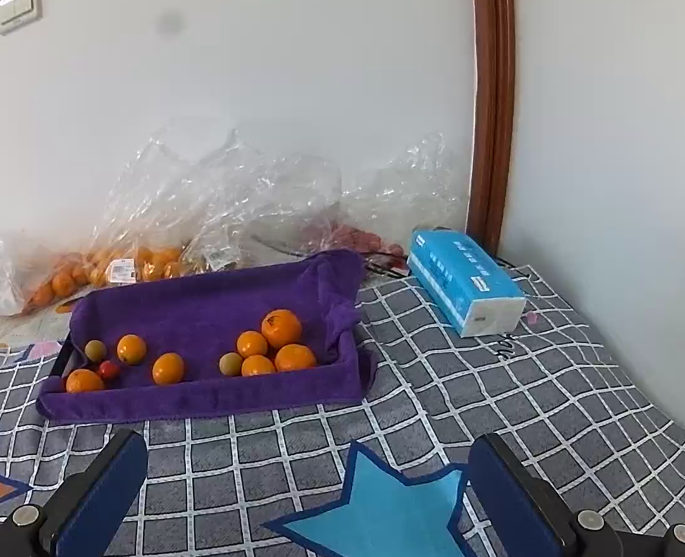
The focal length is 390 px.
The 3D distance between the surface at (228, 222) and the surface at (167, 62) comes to 0.29m.
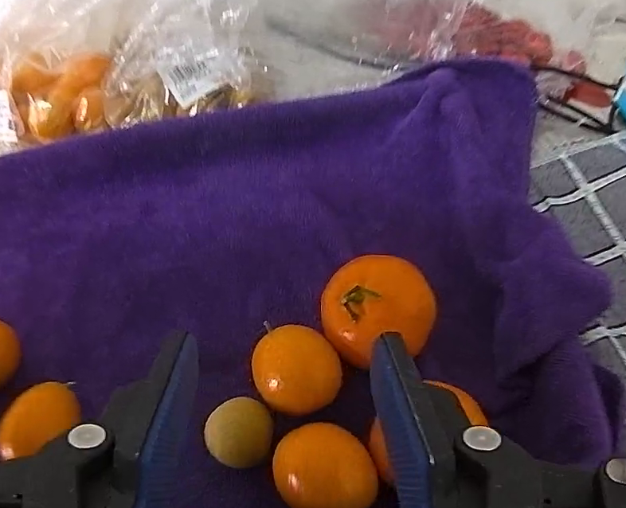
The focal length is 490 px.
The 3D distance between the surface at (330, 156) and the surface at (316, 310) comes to 0.09m.
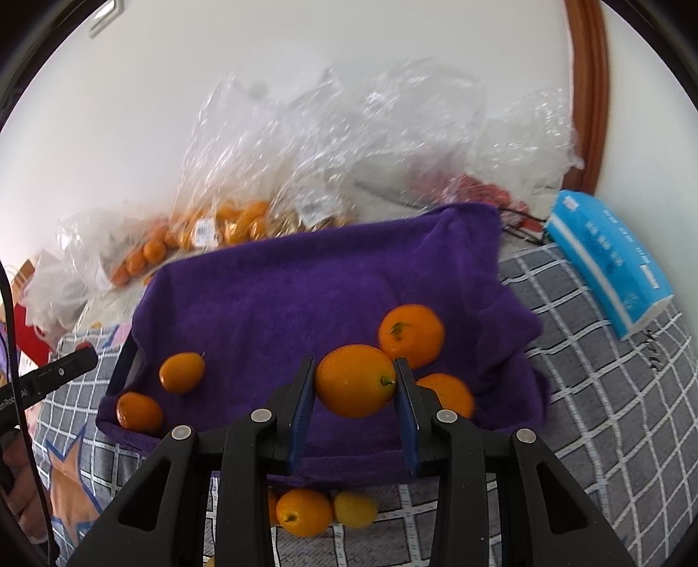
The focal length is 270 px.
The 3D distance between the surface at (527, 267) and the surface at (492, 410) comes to 0.15m.
